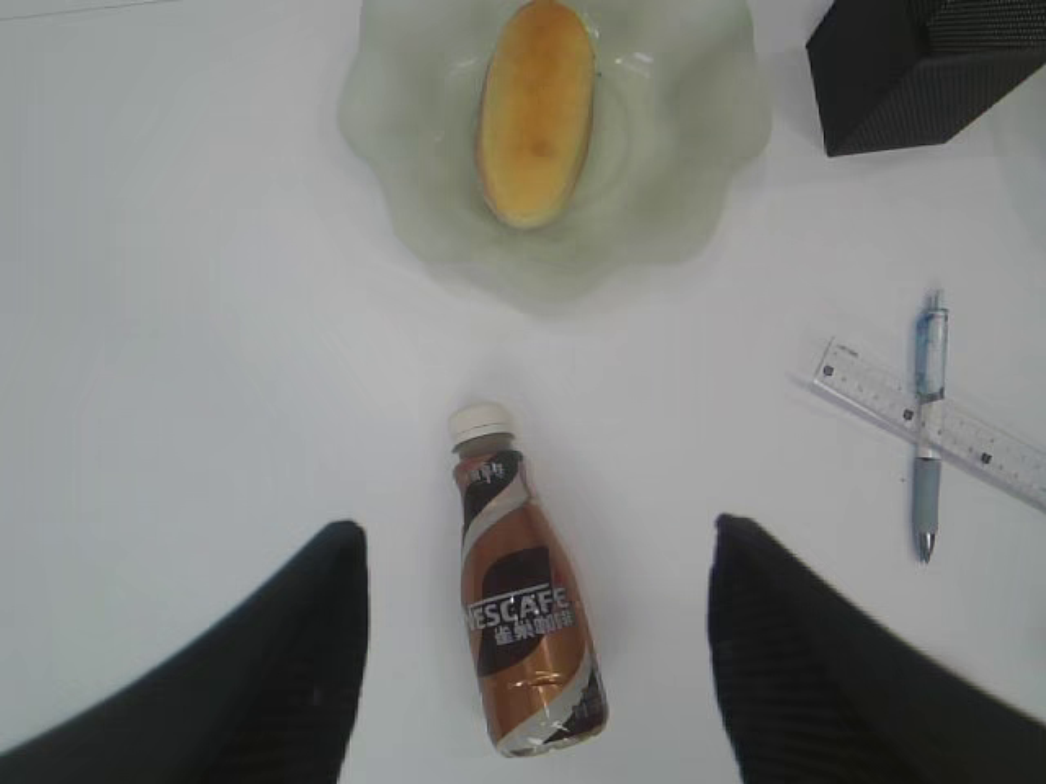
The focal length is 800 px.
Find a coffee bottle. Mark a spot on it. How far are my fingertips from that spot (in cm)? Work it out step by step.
Where the fingertips would meet: pixel (539, 576), depth ≈ 12.0 cm
Coffee bottle: pixel (523, 614), depth ≈ 37.0 cm
Forward = object depth - fingertip depth = 37.0 - 12.0 = 25.0 cm
Right of the fingertips ≈ -0.2 cm
Down from the fingertips ≈ 8.3 cm
Straight-line distance = √(forward² + right² + down²) = √(25.0² + (-0.2)² + 8.3²) = 26.3 cm
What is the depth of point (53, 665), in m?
0.418
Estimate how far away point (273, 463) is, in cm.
43.5
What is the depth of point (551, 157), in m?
0.397
